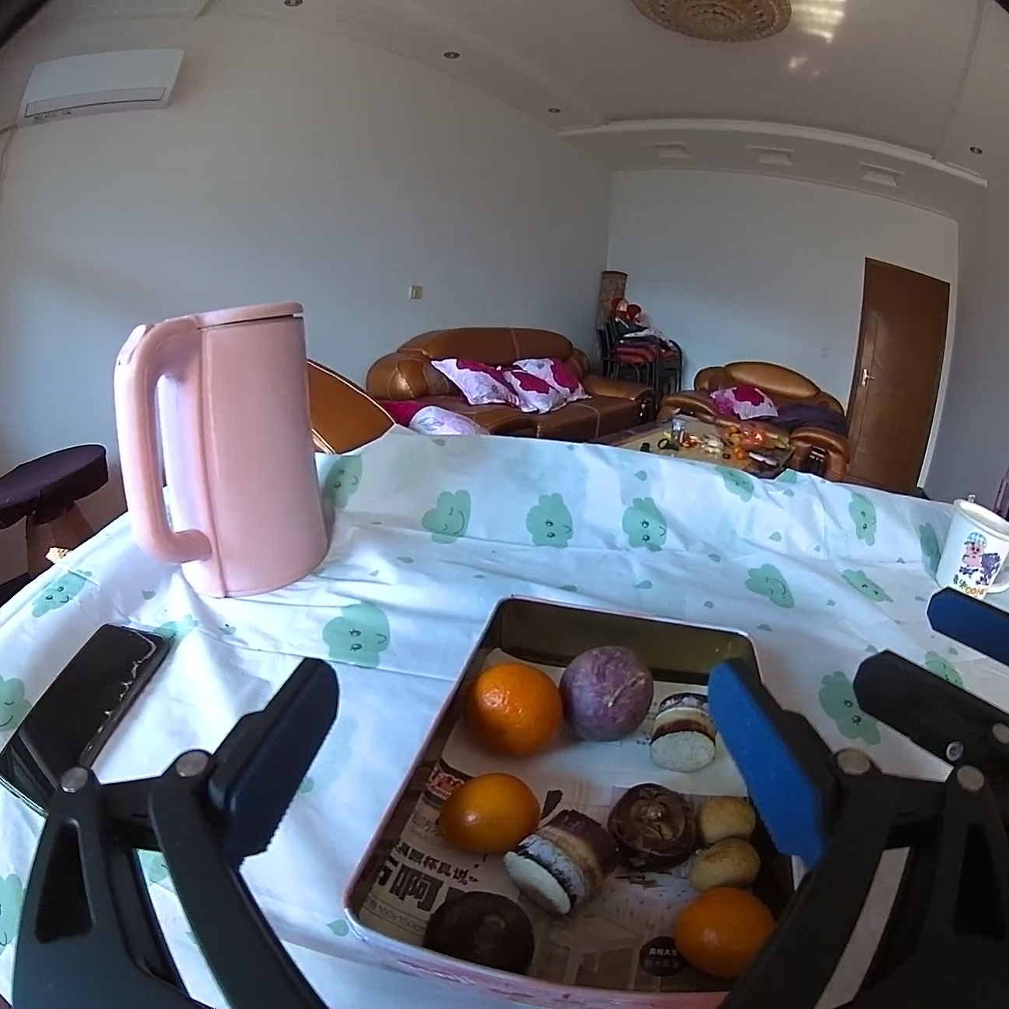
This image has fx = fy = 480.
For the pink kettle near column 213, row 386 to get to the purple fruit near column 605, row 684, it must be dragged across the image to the right.
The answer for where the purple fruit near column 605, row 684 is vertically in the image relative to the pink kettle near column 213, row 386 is down.
